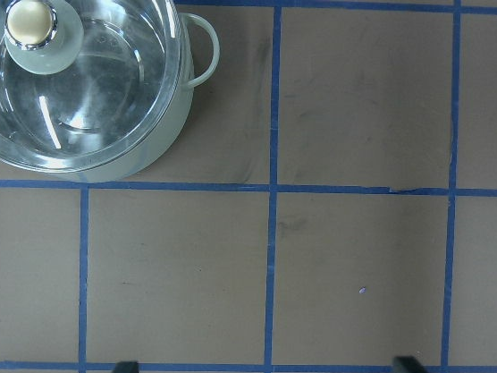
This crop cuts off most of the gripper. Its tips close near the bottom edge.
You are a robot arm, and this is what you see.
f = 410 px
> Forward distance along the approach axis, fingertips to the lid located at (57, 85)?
roughly 13 inches
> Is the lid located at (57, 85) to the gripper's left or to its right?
left
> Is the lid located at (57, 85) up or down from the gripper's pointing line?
up
